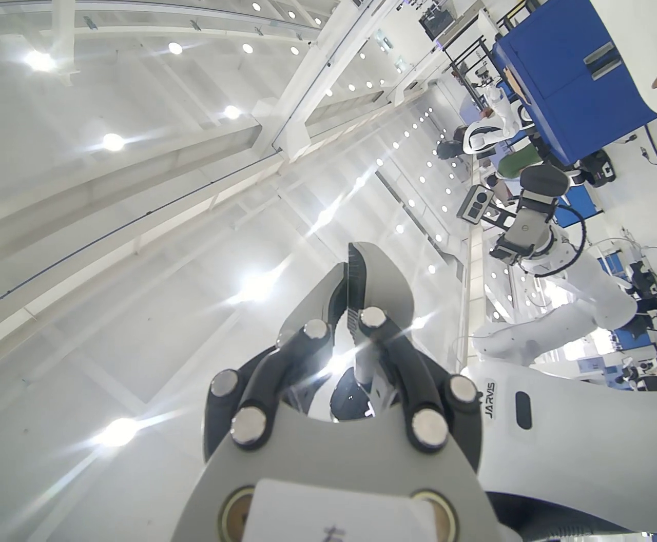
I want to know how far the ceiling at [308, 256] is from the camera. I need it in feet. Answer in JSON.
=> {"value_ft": 15.4}
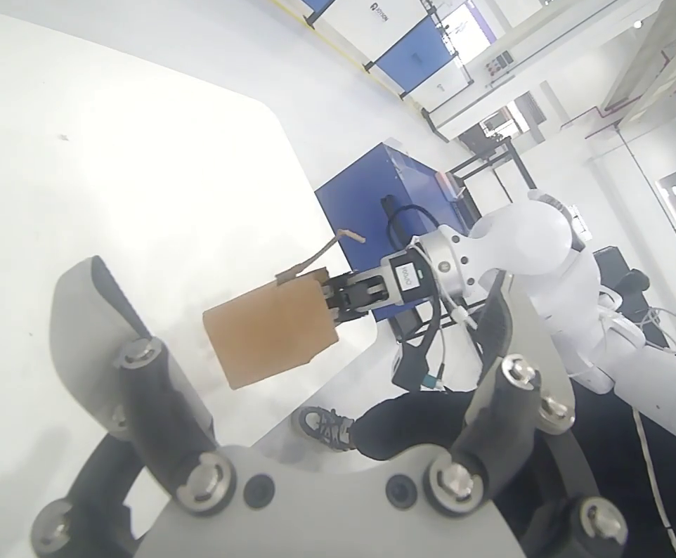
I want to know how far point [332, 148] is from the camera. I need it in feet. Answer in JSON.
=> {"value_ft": 8.7}
